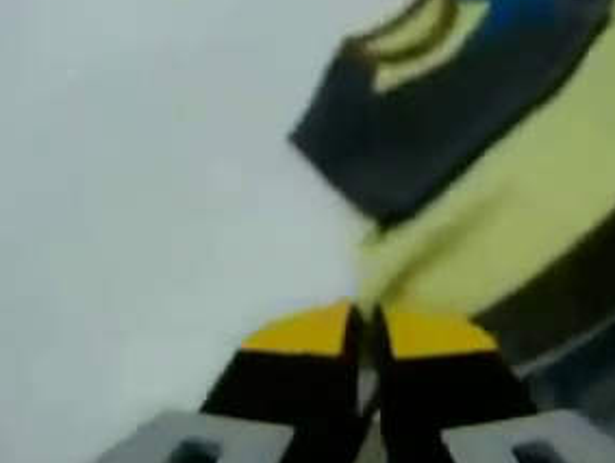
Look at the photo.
**depth from camera for the white table at (129, 103)
In inches, please. Roughly is fine.**
Maybe 21 inches.

**What's the camera depth reading for the dark garment at (442, 96)? In inches, please. Roughly is fine.**
It's about 15 inches away.

**Say how far the white table at (129, 103) is from the spot at pixel (466, 51). In inches, please. Roughly is fine.**
Approximately 16 inches.

**Estimate how far the dark garment at (442, 96) lies from the spot at pixel (494, 24) in the physical scene. In inches, please. Roughly is fine.**
Estimated: 4 inches.

**How much distance lies between the spot at pixel (485, 1) and the spot at pixel (79, 72), point to point? In inches, please. Roughly is fine.**
Approximately 22 inches.

**Tell which is farther away: the spot at pixel (131, 111) or the spot at pixel (231, 409).**
The more distant is the spot at pixel (131, 111).

**Need depth of the spot at pixel (79, 72) from the camera. In inches, please. Roughly is fine.**
I'd say 24 inches.

